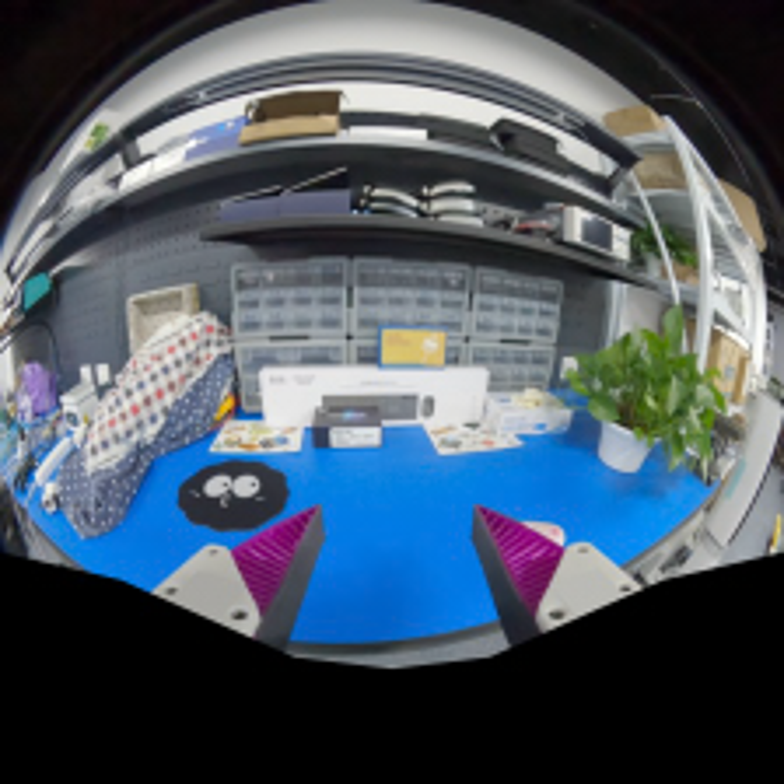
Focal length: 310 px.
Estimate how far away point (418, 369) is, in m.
0.69
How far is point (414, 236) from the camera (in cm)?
67.2
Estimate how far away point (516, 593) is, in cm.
7.5
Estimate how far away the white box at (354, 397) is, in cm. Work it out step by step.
Physical size ≈ 53.4 cm
Edge pixels: (264, 397), (484, 397)
Apparent size = 484 − 264 = 220 px
Depth = focal length × physical size ÷ apparent size = 310 × 53.4 ÷ 220 = 75.2 cm
